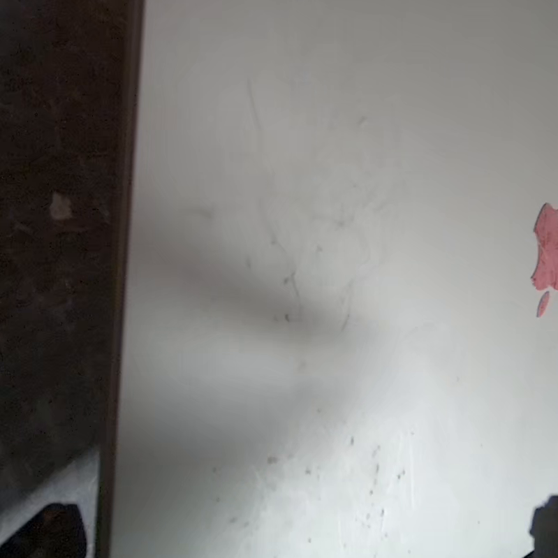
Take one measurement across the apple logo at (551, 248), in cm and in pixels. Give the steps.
Physical size ≈ 3.8 cm
Edges: (549, 306), (554, 207)
Size in pixels = √((554 − 549)² + (306 − 207)²) = 99 px
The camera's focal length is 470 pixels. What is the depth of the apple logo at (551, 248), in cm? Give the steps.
Depth = focal length × physical size ÷ size in pixels = 470 × 3.8 ÷ 99 = 18.0 cm
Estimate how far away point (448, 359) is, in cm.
15.4
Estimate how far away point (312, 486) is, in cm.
12.3
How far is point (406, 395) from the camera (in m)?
0.142
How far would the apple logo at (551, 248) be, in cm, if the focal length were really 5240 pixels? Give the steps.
Depth = focal length × physical size ÷ size in pixels = 5240 × 3.8 ÷ 99 = 201.1 cm
